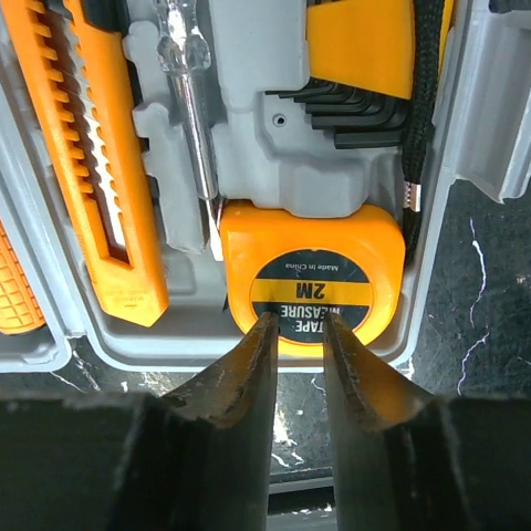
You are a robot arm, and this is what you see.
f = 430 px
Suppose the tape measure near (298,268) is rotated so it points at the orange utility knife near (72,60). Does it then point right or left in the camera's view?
left
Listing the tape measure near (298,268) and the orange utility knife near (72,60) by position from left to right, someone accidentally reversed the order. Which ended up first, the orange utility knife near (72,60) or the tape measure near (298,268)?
the tape measure
